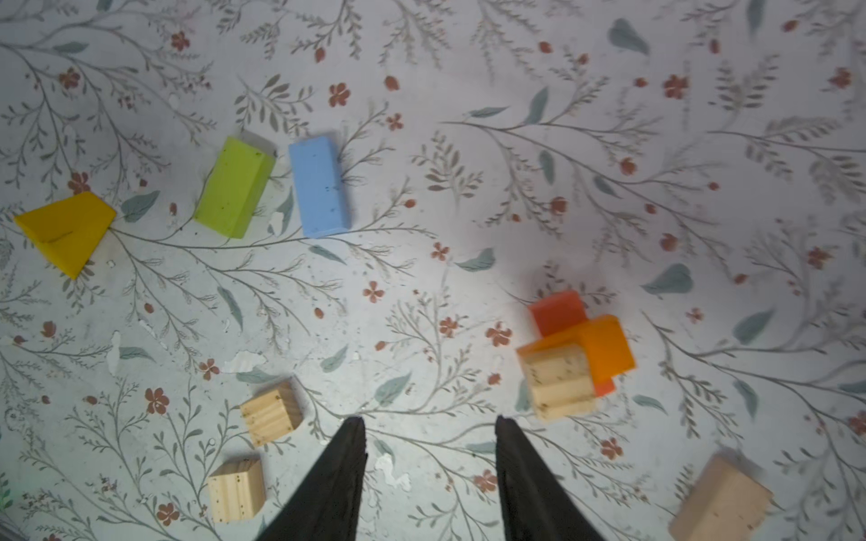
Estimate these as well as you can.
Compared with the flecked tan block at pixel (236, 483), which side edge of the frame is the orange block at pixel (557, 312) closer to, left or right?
right

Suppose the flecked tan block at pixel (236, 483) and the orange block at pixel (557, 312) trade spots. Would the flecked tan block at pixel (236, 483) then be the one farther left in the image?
no

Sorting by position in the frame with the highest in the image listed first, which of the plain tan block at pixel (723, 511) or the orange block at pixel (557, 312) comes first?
the orange block

